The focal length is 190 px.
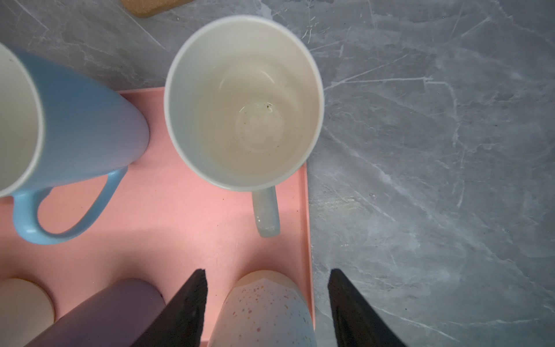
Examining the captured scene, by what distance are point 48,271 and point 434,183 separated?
434 mm

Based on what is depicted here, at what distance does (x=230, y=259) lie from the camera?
213 mm

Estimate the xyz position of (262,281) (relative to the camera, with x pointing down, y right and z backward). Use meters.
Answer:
(0.098, -0.007, -0.179)

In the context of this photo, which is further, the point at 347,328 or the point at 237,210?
the point at 237,210

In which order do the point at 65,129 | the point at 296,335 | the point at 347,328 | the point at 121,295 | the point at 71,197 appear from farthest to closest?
the point at 71,197 → the point at 121,295 → the point at 296,335 → the point at 65,129 → the point at 347,328

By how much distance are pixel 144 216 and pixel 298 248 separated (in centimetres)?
17.0

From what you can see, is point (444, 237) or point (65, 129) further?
point (444, 237)

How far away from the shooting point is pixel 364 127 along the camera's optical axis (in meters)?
0.199

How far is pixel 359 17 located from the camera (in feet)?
0.628

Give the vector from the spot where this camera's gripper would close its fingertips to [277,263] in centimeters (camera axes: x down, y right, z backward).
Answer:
(4.7, 0.8, -11.7)

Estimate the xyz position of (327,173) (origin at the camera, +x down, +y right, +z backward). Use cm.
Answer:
(0.5, 5.9, -20.5)

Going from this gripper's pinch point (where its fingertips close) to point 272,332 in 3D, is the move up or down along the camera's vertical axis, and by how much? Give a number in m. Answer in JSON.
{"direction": "down", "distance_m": 0.052}

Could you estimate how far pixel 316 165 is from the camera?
20.4 centimetres

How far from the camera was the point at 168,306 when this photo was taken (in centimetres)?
7.1

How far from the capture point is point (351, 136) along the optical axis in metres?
0.201

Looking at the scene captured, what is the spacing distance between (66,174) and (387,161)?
0.867 feet

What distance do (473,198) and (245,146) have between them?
242mm

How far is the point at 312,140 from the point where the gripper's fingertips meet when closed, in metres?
0.067

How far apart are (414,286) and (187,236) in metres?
0.252

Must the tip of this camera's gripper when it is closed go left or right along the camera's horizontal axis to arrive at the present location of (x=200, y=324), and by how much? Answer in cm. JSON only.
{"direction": "left", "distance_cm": 3.0}

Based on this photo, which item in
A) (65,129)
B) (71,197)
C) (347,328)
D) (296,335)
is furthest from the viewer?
(71,197)

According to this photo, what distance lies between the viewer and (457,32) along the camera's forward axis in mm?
189

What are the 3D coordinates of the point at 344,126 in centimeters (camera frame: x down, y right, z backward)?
(-4.0, 7.6, -20.0)

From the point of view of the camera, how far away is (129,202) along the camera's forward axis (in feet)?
0.697

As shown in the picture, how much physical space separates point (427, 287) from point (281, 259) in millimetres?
160

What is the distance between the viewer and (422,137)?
7.80 inches
